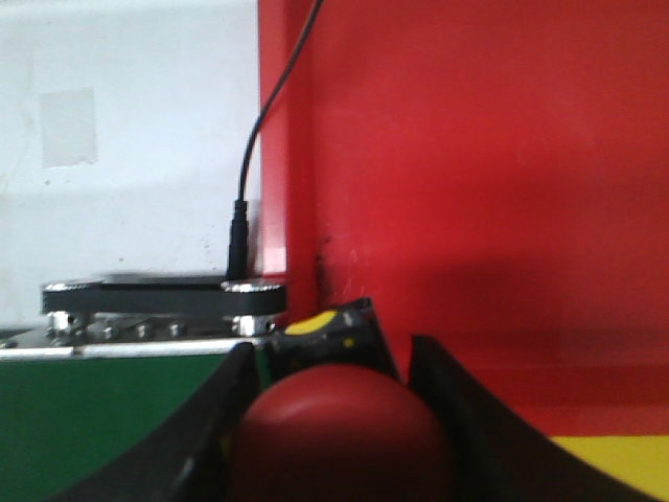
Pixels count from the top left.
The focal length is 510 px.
the surface at x=279, y=429 depth: 86 millimetres.
the surface at x=589, y=291 depth: 261 millimetres.
the surface at x=417, y=318 depth: 266 millimetres.
the surface at x=102, y=440 depth: 206 millimetres.
